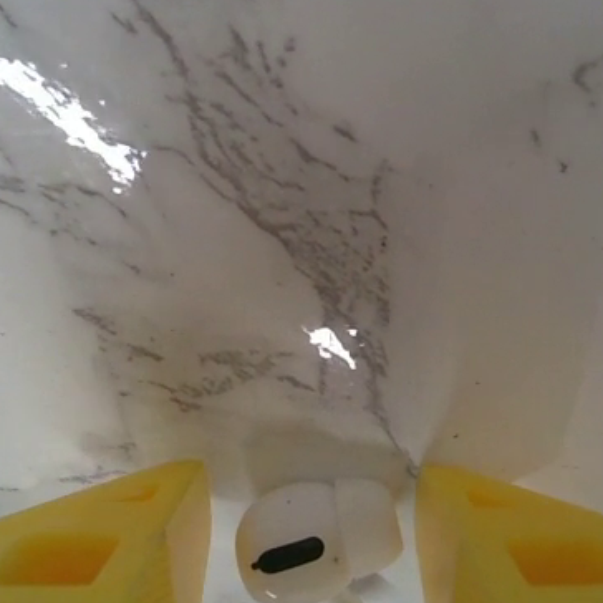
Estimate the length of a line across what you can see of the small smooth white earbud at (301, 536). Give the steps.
Actual span ~ 2.0 cm
Edge pixels: (244, 518), (386, 565)
Span in the image = sqrt((386 - 244)**2 + (565 - 518)**2) = 150 px
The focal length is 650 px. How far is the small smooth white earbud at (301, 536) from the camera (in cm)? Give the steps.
Depth = focal length * actual span / span in the image = 650 * 2.0 / 150 = 8.7 cm
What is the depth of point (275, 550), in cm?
8.1
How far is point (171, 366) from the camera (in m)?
0.09
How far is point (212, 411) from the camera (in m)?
0.09
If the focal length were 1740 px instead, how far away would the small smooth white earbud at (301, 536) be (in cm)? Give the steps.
Depth = focal length * actual span / span in the image = 1740 * 2.0 / 150 = 23.2 cm
